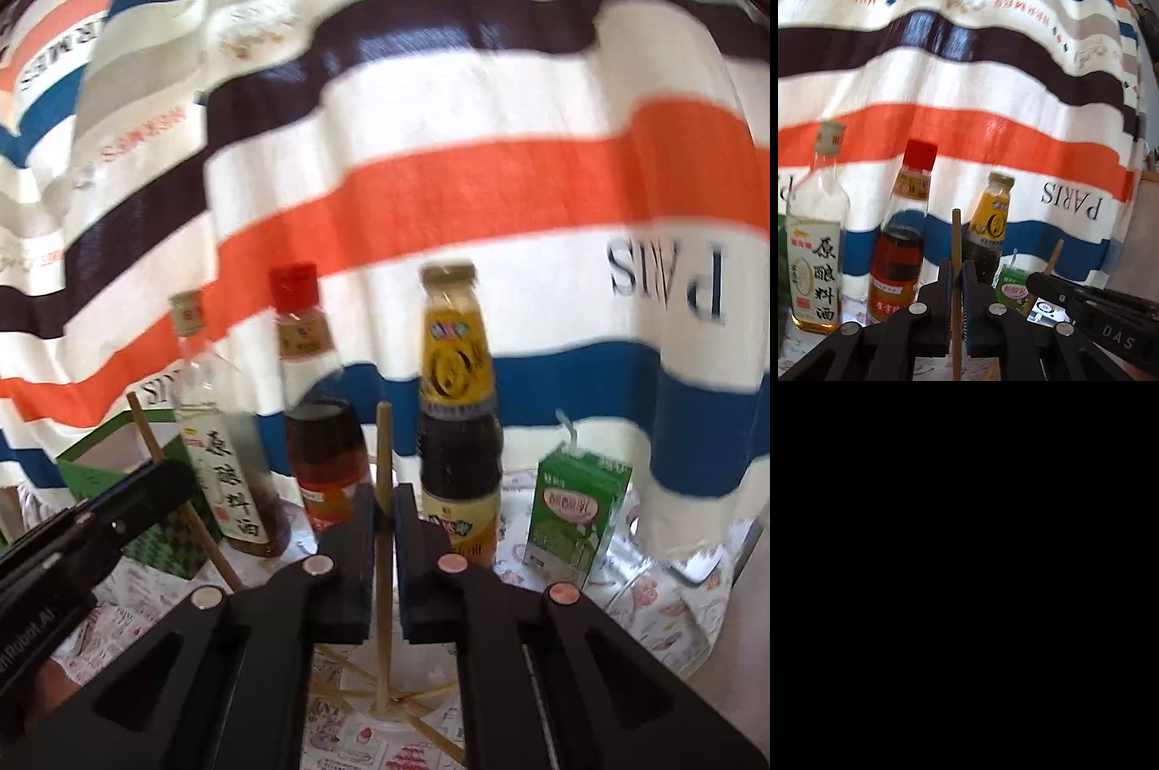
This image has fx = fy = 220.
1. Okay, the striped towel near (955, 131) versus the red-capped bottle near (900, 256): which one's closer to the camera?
red-capped bottle
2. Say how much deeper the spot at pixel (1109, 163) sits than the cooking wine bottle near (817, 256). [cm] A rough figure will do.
10
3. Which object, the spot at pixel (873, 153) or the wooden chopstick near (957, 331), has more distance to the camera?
spot at pixel (873, 153)
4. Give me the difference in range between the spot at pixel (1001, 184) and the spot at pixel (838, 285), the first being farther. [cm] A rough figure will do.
7
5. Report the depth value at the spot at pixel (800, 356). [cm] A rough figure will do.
14
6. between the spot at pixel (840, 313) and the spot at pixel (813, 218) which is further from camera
spot at pixel (840, 313)
